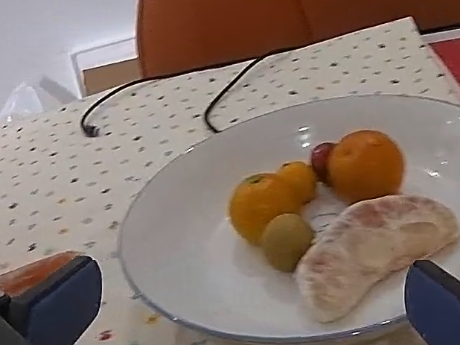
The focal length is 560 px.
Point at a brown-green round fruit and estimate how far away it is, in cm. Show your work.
Location: (286, 240)
Edges: (269, 264), (301, 216)
Apparent size = √((301 − 269)² + (264 − 216)²) = 58 px
Physical size ≈ 2.8 cm
Distance from the camera = focal length × physical size ÷ apparent size = 560 × 2.8 ÷ 58 = 27.0 cm
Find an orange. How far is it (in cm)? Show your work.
Location: (365, 162)
Edges: (328, 173), (402, 156)
Apparent size = √((402 − 328)² + (173 − 156)²) = 76 px
Physical size ≈ 4.1 cm
Distance from the camera = focal length × physical size ÷ apparent size = 560 × 4.1 ÷ 76 = 30.2 cm
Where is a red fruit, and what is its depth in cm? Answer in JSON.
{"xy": [318, 159], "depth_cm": 32.4}
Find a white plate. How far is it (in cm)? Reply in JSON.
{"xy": [182, 257], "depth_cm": 28.7}
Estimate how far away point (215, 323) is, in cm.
23.0
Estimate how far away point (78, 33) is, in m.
1.830
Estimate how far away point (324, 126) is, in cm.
35.5
